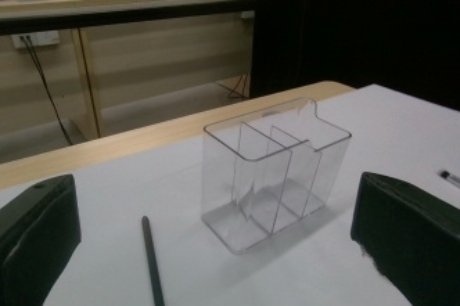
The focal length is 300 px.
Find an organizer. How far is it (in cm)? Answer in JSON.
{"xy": [277, 191], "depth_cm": 24.5}
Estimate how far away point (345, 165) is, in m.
0.38
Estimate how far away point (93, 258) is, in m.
0.26
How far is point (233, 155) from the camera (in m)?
0.22
